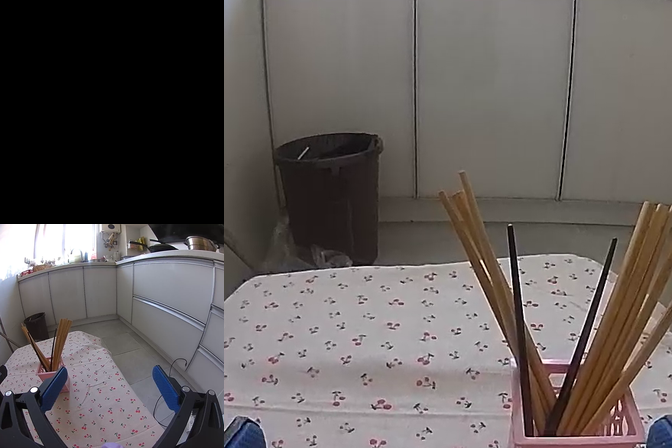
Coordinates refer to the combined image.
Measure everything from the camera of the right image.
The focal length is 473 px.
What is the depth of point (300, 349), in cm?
46.2
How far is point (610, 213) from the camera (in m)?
1.343
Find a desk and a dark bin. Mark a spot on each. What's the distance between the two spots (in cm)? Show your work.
Desk: pixel (320, 375), depth ≈ 43.3 cm
Dark bin: pixel (332, 196), depth ≈ 98.3 cm
Gap in the image plane ≈ 31.9 cm
Depth gap = 98.3 - 43.3 = 55.0 cm
Straight-line distance = sqrt(gap in the image plane^2 + depth gap^2) = sqrt(31.9^2 + 55.0^2) = 63.6 cm
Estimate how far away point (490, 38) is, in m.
1.061
